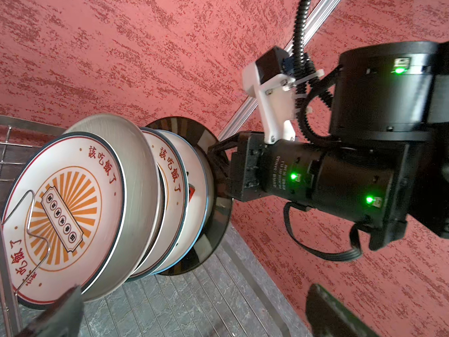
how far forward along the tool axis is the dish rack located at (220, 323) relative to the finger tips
Roughly 19.0 centimeters.
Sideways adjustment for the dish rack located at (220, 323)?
Maybe 5.1 centimeters right.
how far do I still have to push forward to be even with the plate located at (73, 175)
Something like 18.2 centimeters.
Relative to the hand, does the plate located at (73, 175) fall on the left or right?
That's left.
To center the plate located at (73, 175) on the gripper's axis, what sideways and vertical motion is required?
Move the gripper 14.4 centimeters left and 4.1 centimeters down.
